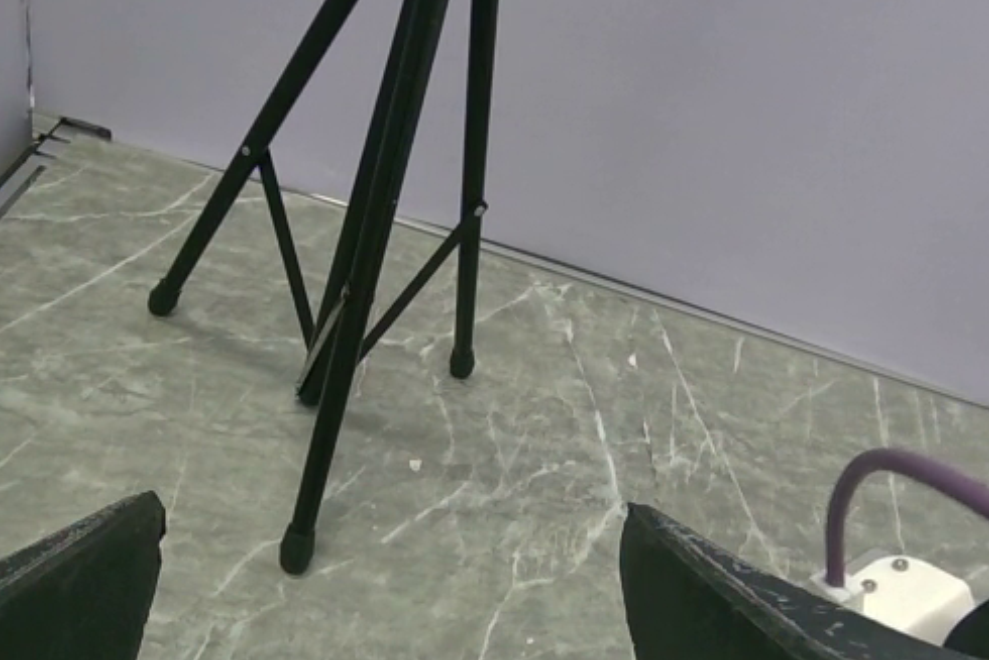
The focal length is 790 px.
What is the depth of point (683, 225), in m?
0.73
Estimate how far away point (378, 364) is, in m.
0.57
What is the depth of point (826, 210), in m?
0.70
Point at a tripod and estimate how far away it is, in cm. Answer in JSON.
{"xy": [346, 327], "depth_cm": 37.6}
